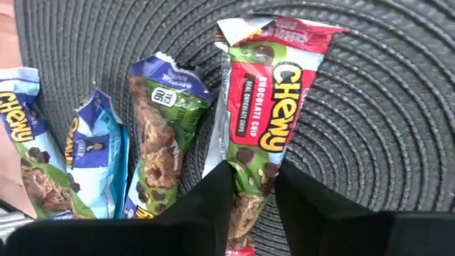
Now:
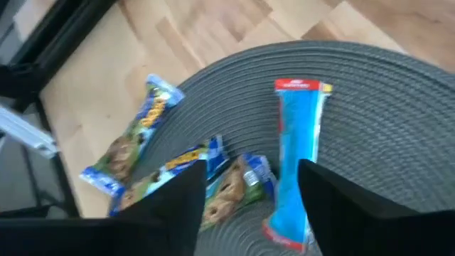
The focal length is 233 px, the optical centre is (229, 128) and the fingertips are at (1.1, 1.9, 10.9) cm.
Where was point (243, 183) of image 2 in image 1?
[158, 111]
